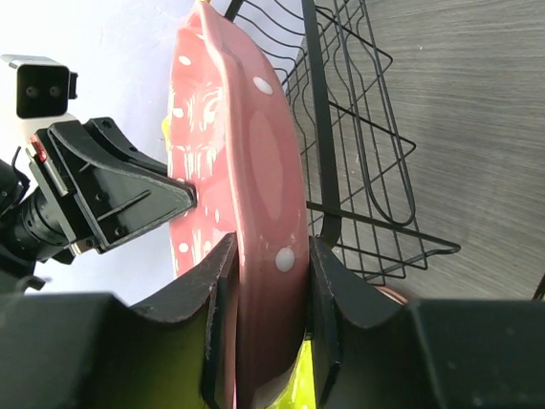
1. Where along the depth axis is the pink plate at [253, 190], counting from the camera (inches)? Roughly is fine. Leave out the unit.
4
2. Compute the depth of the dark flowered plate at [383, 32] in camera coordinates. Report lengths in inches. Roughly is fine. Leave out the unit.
Not found
